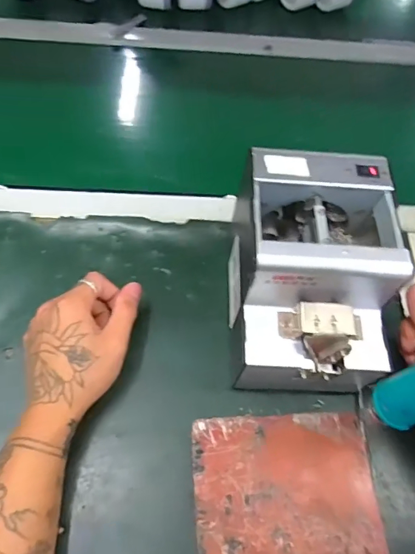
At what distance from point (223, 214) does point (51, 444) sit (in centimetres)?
30.4

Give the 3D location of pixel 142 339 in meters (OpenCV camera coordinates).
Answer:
(-0.066, 0.064, 0.446)

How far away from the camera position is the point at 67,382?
1.175ft

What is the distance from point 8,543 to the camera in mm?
306

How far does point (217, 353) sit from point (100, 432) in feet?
0.434

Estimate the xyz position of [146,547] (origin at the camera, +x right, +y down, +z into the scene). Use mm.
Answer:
(-50, 220, 360)

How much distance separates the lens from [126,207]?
0.517 meters

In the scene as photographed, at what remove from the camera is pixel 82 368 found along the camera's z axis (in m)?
0.364

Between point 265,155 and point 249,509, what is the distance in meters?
0.289

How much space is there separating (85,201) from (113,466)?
0.303 m

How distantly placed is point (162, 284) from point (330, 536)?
10.73 inches

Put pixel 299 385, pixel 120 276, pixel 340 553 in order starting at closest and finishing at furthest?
pixel 340 553
pixel 299 385
pixel 120 276

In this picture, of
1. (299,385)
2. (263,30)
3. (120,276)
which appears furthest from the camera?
(263,30)

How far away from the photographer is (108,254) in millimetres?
487

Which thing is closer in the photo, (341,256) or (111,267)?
(341,256)

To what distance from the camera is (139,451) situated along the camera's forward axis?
392mm

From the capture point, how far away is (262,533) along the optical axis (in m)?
0.337

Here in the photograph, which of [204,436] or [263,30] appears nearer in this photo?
[204,436]

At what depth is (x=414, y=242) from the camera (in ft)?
1.771

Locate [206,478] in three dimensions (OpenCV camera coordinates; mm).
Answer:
(-1, 159, 351)

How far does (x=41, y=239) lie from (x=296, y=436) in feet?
1.094

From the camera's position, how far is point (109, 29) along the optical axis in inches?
28.73

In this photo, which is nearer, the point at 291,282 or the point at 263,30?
the point at 291,282
